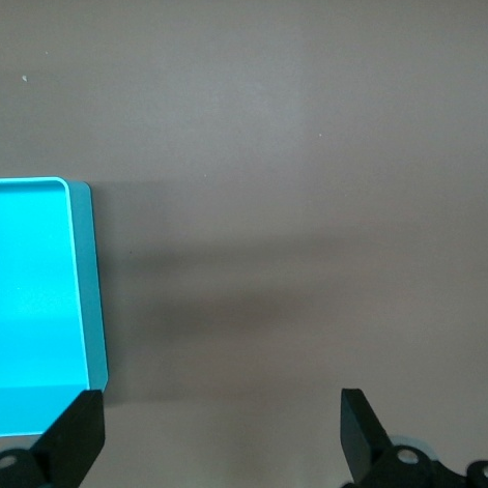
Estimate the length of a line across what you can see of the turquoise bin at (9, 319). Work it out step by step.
Physical span: about 32.9 cm
Edge pixels: (5, 179), (11, 434)
Span in pixels = sqrt((11 - 5)^2 + (434 - 179)^2) = 255 px
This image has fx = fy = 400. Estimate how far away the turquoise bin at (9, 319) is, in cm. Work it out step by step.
Depth = focal length * physical span / span in pixels = 400 * 32.9 / 255 = 51.6 cm
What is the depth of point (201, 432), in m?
0.631
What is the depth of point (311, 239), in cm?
57.5
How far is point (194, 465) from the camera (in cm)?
64.4
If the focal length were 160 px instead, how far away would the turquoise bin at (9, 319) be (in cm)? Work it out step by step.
Depth = focal length * physical span / span in pixels = 160 * 32.9 / 255 = 20.6 cm
